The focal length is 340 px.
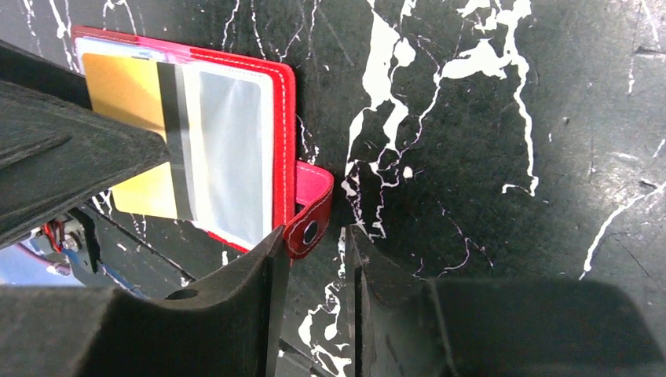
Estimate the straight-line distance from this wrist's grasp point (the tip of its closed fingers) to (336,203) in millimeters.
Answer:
16

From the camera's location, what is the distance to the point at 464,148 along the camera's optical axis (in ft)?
0.39

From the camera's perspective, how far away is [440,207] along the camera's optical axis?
13.1 centimetres

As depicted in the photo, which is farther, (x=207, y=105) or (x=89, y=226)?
(x=89, y=226)

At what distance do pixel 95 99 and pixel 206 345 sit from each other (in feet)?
0.53

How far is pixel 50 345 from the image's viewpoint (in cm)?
3.0

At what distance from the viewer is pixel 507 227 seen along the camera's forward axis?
12.2 cm

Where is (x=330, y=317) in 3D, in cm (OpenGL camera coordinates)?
(-0.2, -7.0, -18.9)

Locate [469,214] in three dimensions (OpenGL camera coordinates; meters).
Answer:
(0.051, -0.008, -0.127)

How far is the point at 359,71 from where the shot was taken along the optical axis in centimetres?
12.6

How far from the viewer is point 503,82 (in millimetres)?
105

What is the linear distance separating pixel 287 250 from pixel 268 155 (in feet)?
0.15

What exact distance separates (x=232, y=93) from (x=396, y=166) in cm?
7.8

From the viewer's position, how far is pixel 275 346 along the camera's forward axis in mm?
120

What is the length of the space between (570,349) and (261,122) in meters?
0.14

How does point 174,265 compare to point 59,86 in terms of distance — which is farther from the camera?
point 174,265

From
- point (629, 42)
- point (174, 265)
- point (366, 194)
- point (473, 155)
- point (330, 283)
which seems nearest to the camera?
point (629, 42)

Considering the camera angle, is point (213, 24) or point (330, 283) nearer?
point (213, 24)

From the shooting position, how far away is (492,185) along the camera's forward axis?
0.12 meters

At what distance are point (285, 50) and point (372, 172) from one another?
6.1 centimetres

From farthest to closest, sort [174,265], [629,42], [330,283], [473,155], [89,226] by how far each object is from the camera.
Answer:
[89,226], [174,265], [330,283], [473,155], [629,42]

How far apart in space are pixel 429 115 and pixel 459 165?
2.1 centimetres

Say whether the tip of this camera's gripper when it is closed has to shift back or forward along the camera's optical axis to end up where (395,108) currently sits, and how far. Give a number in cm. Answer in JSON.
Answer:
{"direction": "back", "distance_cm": 2.4}

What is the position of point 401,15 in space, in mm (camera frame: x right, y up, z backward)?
(22, 58, -112)

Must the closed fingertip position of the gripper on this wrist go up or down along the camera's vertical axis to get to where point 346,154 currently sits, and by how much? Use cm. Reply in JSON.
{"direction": "up", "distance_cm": 3.3}

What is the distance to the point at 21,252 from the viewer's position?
1.404ft

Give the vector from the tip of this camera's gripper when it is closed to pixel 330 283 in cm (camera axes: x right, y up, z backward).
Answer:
(0.6, -3.0, -2.9)
